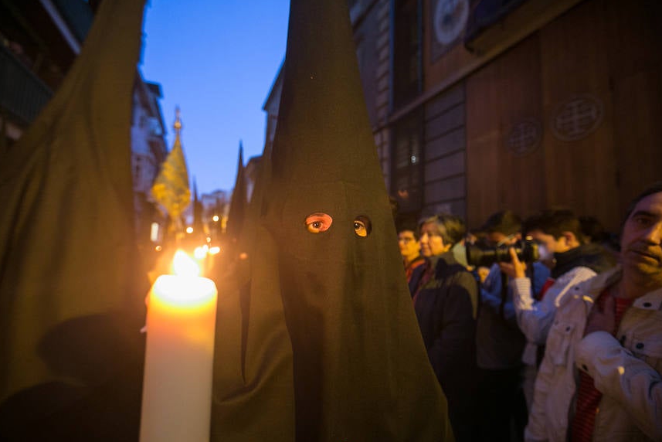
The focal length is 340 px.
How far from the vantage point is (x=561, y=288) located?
2.36 m

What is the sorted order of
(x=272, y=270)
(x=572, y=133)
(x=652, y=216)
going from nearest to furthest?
(x=272, y=270), (x=652, y=216), (x=572, y=133)

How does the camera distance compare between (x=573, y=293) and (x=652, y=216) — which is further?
(x=573, y=293)

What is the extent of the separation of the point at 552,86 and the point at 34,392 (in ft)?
24.4

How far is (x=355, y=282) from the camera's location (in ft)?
4.07

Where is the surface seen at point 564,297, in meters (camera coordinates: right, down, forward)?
(1.44, 0.47, 2.14)

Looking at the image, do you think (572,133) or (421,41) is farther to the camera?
(421,41)

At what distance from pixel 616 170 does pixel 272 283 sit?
597 cm

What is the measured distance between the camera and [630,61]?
16.5 ft

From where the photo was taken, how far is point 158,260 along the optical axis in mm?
3880

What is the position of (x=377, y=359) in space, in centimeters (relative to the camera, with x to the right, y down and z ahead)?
(15, 46, 114)

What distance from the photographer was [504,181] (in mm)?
6802

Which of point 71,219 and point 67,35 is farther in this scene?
point 67,35

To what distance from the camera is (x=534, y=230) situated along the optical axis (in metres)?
3.01

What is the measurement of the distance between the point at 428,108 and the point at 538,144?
3.58 m

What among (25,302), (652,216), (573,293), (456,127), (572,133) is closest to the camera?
(25,302)

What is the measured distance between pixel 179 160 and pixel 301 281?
1083 centimetres

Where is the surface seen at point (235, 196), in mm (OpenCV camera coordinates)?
(-1367, -345, 4853)

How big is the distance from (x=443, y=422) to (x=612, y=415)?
0.91 metres

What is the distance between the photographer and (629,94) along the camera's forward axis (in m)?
4.98

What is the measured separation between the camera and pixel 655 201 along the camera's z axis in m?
1.60

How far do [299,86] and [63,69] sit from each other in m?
13.0

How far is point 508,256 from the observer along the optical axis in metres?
2.50
